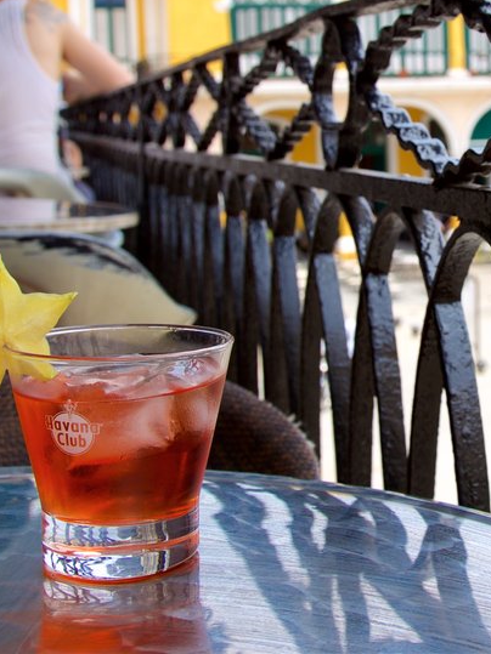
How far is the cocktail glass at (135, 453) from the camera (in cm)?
54.6
